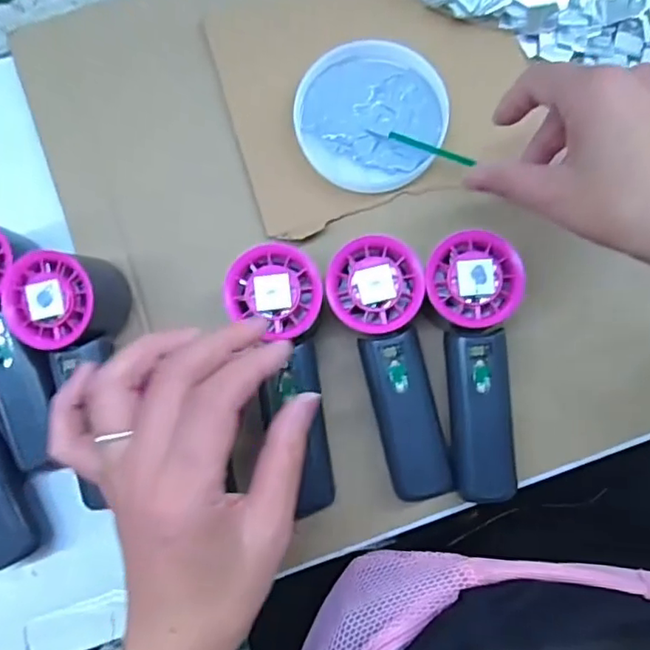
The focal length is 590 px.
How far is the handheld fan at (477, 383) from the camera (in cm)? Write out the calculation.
Edges: (477, 230), (477, 503)
True size ≈ 16.7 cm
Size in the image = 503 - 230 = 273 px
Distance = focal length × true size / size in the image = 590 × 16.7 / 273 = 36.1 cm
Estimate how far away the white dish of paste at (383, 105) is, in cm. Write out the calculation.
Edges: (292, 117), (449, 117)
True size ≈ 10.7 cm
Size in the image = 449 - 292 = 157 px
Distance = focal length × true size / size in the image = 590 × 10.7 / 157 = 40.2 cm
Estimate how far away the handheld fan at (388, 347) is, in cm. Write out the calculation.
Edges: (359, 236), (445, 493)
True size ≈ 16.5 cm
Size in the image = √((445 - 359)² + (493 - 236)²) = 271 px
Distance = focal length × true size / size in the image = 590 × 16.5 / 271 = 35.9 cm
